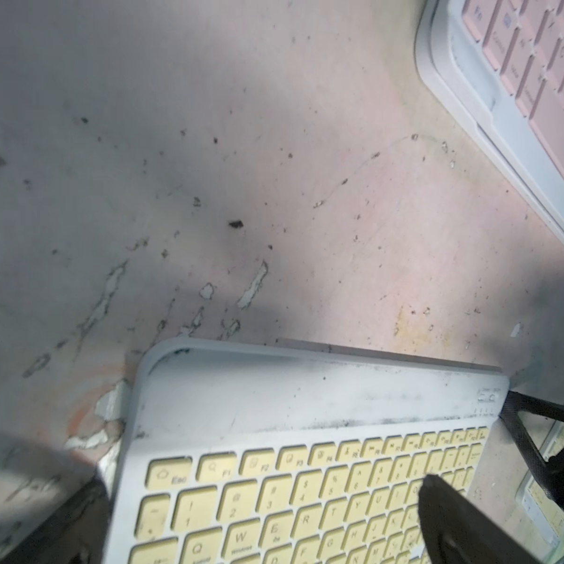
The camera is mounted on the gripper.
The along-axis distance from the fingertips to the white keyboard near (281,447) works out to 2.3 centimeters.
